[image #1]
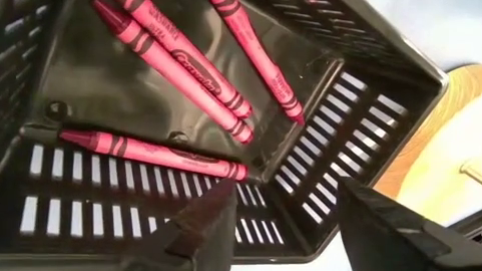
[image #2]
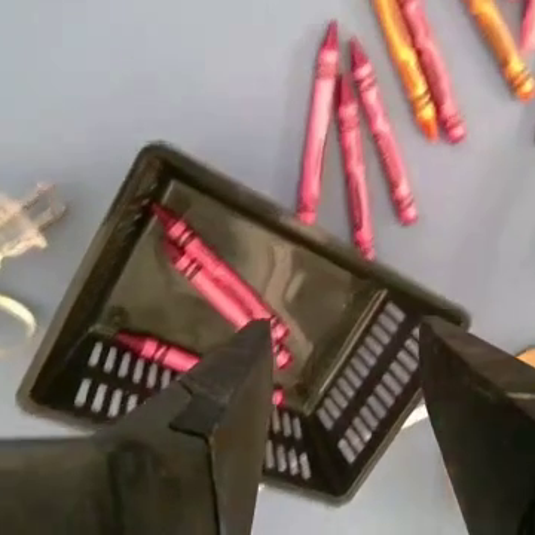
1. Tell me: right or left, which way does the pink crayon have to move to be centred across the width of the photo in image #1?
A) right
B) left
A) right
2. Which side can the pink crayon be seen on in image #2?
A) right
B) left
A) right
